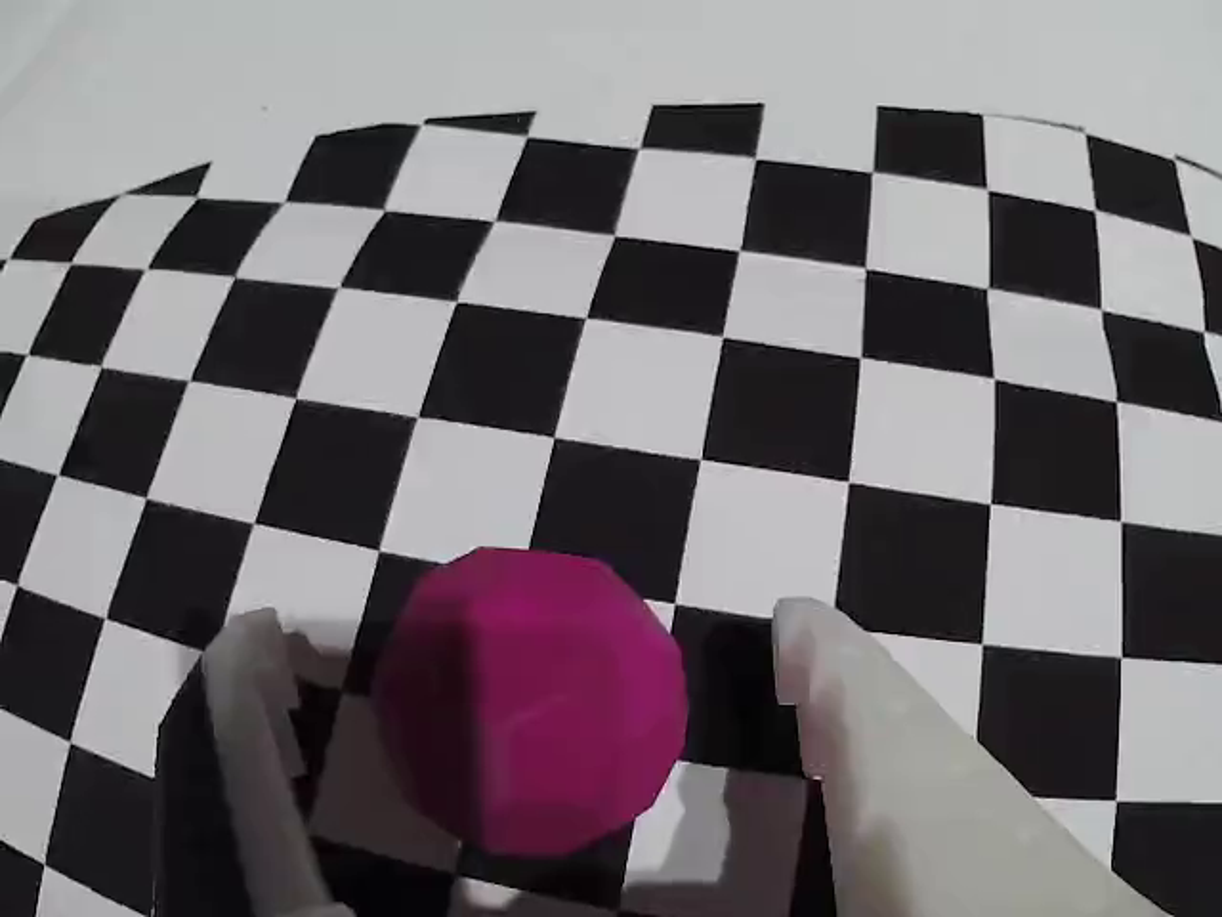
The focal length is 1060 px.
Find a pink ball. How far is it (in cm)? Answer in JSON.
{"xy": [531, 698], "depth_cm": 9.5}
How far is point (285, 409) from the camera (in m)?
0.145
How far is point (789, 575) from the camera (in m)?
0.133
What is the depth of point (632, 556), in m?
0.134
